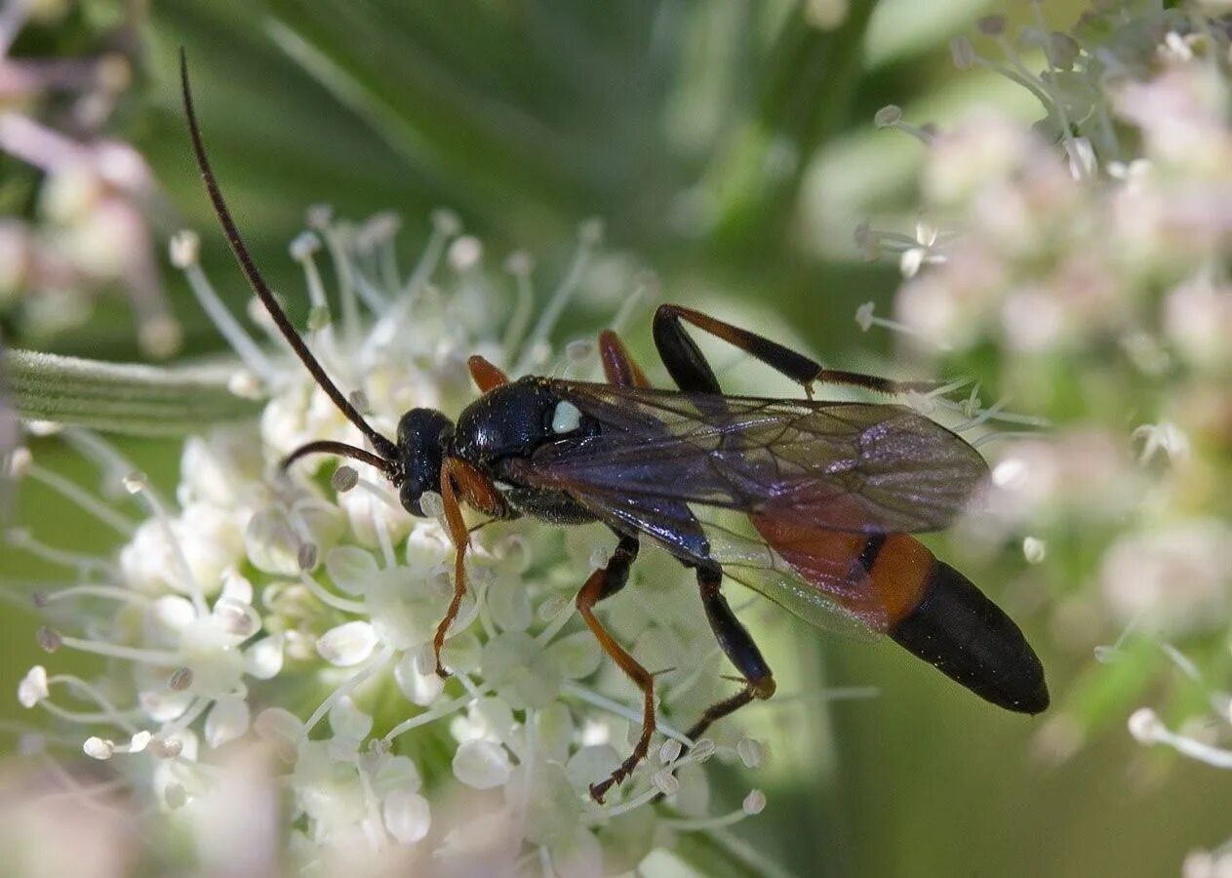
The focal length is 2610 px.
Query: Depth reading at the ichneumon wasp? Give it in inches.
Result: 2.1 in
Query: Depth reading at the white flower cluster @ (374,604)? Give it in inches.
Result: 2.2 in
Query: Depth reading at point (640,601)? Give it in inches.
Result: 2.3 in
Query: Depth reading at point (903,575)? Give it in inches.
Result: 2.1 in
Query: Depth reading at point (616,52)? Give it in inches.
Result: 3.0 in
